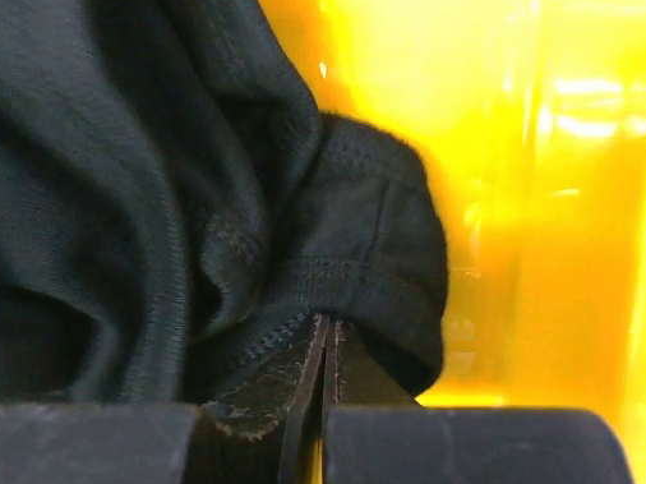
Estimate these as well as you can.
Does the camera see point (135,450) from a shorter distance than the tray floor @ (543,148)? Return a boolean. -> True
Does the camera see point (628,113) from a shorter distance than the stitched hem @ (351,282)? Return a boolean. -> True
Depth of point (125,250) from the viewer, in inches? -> 4.8 in
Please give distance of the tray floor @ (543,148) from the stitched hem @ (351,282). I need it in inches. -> 2.6 in
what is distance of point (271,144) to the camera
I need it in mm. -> 141 mm
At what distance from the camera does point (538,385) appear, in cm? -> 14.0 cm
